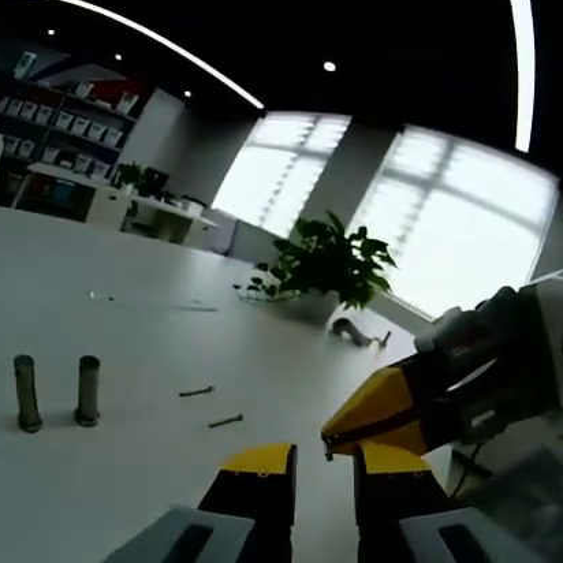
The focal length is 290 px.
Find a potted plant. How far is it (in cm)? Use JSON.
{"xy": [323, 271], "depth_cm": 92.8}
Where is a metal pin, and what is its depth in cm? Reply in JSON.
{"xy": [86, 414], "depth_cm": 18.3}
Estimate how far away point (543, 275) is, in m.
1.864
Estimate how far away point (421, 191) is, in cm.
246.1
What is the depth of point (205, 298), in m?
0.660
